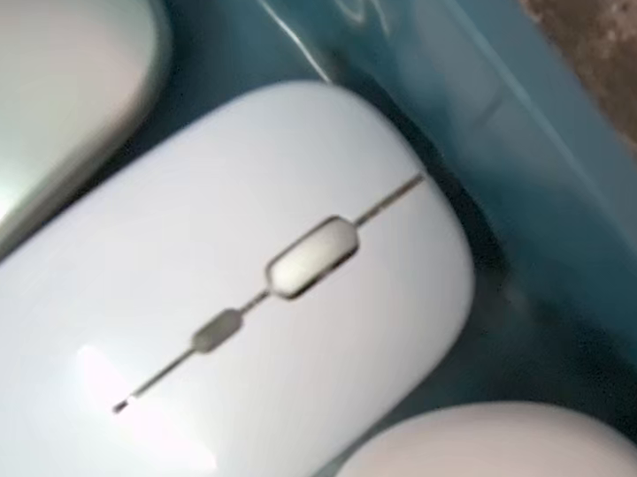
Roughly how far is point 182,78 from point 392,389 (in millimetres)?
69

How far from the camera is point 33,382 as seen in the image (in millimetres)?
112

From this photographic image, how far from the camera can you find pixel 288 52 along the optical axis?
0.125 meters

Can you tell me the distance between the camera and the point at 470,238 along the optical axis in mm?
117

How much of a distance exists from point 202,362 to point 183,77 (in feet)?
0.174

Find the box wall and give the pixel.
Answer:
(481, 64)

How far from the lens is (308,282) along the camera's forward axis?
4.08 inches

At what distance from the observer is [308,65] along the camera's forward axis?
0.124 m

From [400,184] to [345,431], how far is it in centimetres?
4.2

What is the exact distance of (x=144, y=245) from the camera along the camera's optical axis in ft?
0.349

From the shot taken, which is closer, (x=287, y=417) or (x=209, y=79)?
(x=287, y=417)

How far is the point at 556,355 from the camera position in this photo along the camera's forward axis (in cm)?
11.5

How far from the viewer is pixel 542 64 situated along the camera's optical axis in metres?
0.055

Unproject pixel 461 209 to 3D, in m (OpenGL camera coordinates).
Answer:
(0.029, 0.005, -0.116)

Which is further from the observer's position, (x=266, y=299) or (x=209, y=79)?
(x=209, y=79)

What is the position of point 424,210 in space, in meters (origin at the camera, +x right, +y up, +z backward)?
(0.018, 0.004, -0.102)

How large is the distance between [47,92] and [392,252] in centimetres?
6.0
